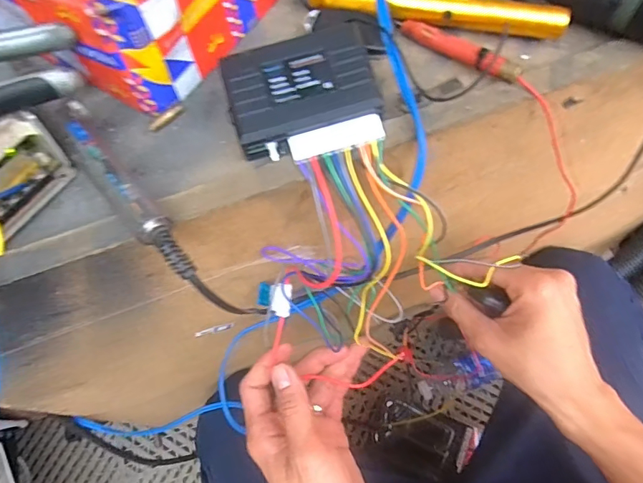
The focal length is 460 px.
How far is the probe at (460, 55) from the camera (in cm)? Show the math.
Opposite edges: (400, 23), (519, 74)
Physical size ~ 8.1 cm
Size in the image = sqrt((519 - 400)**2 + (74 - 23)**2) = 129 px
Distance = focal length * physical size / size in the image = 460 * 8.1 / 129 = 28.9 cm
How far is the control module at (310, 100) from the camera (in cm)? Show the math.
Opposite edges: (229, 114), (371, 68)
Physical size ~ 8.7 cm
Size in the image = sqrt((371 - 229)**2 + (114 - 68)**2) = 149 px
Distance = focal length * physical size / size in the image = 460 * 8.7 / 149 = 26.9 cm
